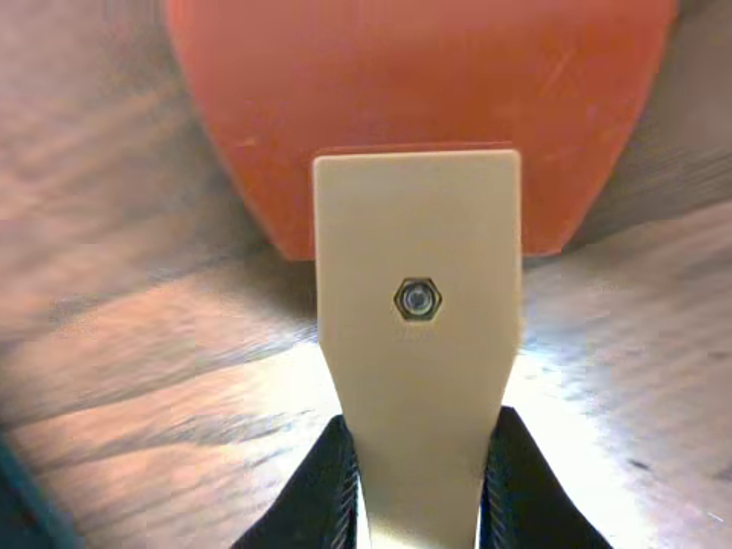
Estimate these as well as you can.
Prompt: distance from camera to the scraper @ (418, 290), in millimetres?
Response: I'd estimate 78mm.

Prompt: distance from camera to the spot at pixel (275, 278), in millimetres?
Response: I'd estimate 116mm.

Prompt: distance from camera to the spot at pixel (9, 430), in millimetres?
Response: I'd estimate 138mm.

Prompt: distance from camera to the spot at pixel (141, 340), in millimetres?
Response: I'd estimate 125mm.

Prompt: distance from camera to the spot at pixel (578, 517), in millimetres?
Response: I'd estimate 62mm.

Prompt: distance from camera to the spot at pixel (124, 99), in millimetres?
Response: I'd estimate 109mm.

